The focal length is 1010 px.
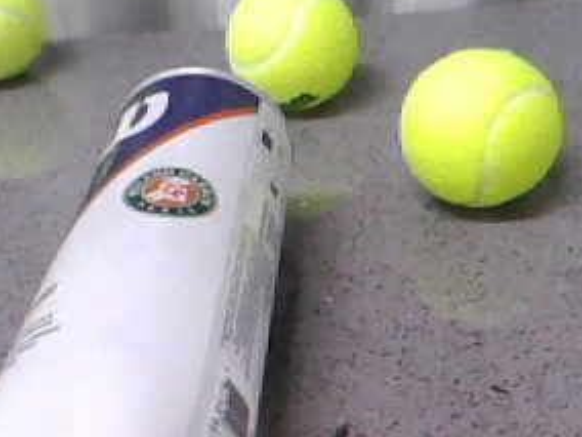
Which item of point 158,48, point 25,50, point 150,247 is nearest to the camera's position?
point 150,247

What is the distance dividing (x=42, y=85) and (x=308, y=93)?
17.5 cm

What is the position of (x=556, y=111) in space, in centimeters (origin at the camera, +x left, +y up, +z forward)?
(-10.8, 4.3, 41.0)

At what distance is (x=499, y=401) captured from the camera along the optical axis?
0.330m

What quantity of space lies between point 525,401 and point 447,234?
4.09 inches

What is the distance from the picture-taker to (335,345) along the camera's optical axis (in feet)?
1.191

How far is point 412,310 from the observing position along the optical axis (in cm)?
37.6

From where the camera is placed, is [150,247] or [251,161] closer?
[150,247]

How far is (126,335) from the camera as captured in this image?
0.861ft

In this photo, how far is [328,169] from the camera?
0.476 metres

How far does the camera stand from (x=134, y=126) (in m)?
0.370

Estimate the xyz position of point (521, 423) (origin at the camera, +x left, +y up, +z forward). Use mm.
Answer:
(-74, -66, 320)

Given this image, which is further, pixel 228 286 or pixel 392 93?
pixel 392 93

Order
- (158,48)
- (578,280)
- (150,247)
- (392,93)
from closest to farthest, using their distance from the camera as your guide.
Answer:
(150,247) → (578,280) → (392,93) → (158,48)

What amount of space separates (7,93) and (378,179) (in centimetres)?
24.6

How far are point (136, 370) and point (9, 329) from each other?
154 millimetres

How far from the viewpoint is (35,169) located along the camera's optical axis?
503 mm

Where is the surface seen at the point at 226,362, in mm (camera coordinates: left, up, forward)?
(18, -39, 275)

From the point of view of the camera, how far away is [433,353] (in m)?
0.354

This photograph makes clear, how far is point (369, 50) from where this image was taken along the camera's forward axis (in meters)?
0.596

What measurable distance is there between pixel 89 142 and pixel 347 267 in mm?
185

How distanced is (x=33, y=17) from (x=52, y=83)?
3.8 cm

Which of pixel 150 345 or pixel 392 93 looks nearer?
pixel 150 345
